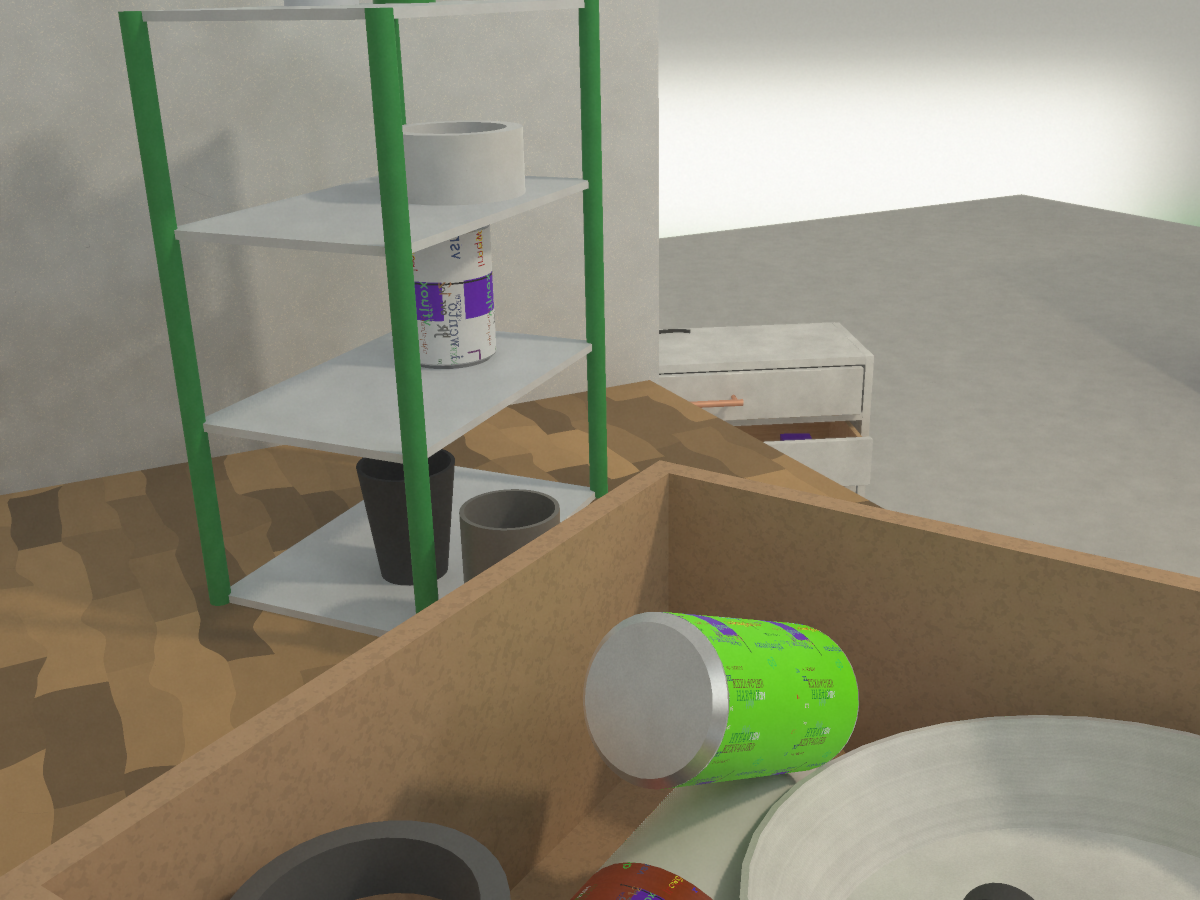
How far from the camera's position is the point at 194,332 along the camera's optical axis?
3.612 feet

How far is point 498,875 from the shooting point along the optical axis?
1.297 feet

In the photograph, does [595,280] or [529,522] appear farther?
[595,280]

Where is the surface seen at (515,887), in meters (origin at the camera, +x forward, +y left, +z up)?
(0.586, 0.042, -0.215)

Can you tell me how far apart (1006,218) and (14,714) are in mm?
5686

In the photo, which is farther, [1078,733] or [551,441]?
[551,441]

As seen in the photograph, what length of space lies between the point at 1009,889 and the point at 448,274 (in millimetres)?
630

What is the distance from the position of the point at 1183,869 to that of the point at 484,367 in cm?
60.0

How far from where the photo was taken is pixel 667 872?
0.468 metres

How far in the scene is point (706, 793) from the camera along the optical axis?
1.690ft

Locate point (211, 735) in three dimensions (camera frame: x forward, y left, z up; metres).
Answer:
(0.717, 0.234, -0.172)

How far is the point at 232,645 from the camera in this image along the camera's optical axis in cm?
81.5

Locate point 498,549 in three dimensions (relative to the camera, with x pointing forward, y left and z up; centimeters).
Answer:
(75.4, 6.4, -6.3)

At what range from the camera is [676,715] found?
440 millimetres

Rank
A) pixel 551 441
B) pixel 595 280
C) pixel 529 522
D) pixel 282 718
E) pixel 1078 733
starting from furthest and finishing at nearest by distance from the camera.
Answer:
pixel 551 441 → pixel 595 280 → pixel 529 522 → pixel 1078 733 → pixel 282 718

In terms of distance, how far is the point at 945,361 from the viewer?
11.907 feet

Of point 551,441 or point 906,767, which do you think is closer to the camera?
point 906,767

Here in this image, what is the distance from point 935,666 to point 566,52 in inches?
31.39

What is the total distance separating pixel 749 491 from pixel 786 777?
0.498 ft

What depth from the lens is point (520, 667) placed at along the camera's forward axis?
55.4 centimetres

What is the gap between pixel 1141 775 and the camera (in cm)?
51.9

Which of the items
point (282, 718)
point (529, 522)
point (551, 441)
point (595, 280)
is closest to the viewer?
point (282, 718)

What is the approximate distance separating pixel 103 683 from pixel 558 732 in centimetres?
35.1
